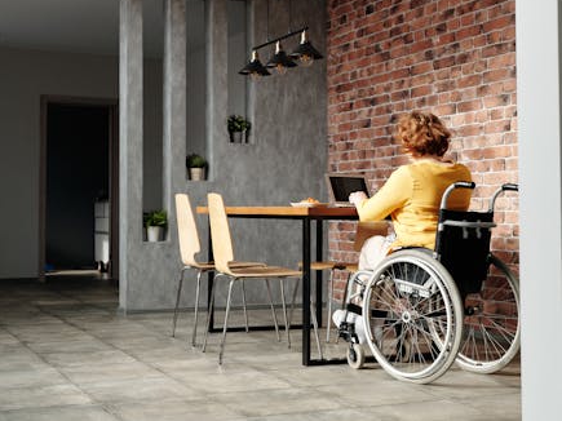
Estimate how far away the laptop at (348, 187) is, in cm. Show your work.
Opposite edges: (329, 189), (368, 189)
Physical size ≈ 23.0 cm
Size in the image = 368 - 329 = 39 px
Focal length ≈ 830 px
Distance from the camera = focal length × physical size / size in the image = 830 × 23.0 / 39 = 489.5 cm
